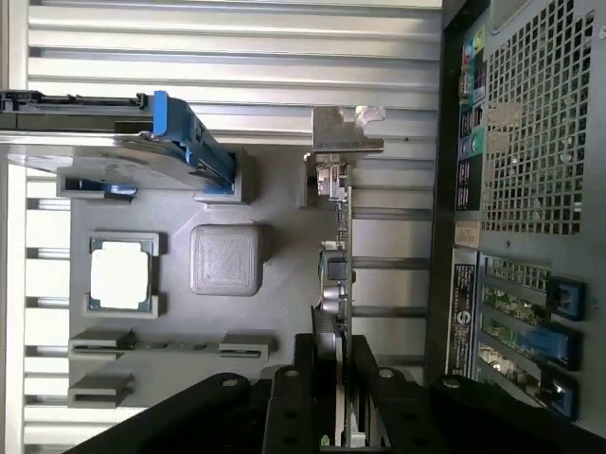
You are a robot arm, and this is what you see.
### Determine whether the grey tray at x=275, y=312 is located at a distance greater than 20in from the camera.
No.

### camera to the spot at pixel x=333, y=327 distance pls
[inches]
5.5

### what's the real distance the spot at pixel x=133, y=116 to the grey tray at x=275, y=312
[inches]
7.5

